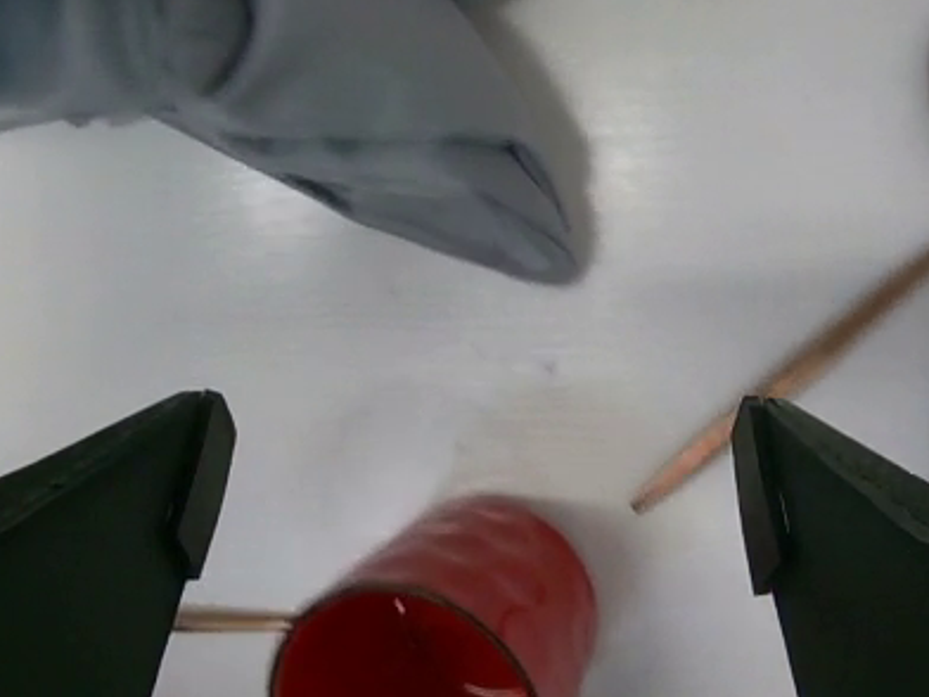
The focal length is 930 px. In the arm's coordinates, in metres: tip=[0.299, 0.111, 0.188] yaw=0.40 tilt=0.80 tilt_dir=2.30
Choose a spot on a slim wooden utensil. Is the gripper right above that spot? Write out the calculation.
Slim wooden utensil: at (849, 323)
Going straight down, the gripper lands at: (664, 293)
Gap right in the picture ~ 0.059 m
Gap up in the picture ~ -0.007 m
Picture right, in the arm's axes = (cos(yaw), sin(yaw)) = (cos(0.40), sin(0.40)) = (0.921, 0.389)
Picture up, in the arm's axes = (-sin(yaw), cos(yaw)) = (-0.389, 0.921)
Move = gap right * picture right + gap up * picture up = 0.059 * (0.921, 0.389) + (-0.007) * (-0.389, 0.921) = (0.057, 0.017) m
Goal = tip + move = (0.299, 0.111) + (0.057, 0.017) = (0.356, 0.128) m
Length of the move = sqrt(0.057**2 + 0.017**2) = 0.059 m
Lined up (within 0.02 m)? 0.059 >= 0.02, so no
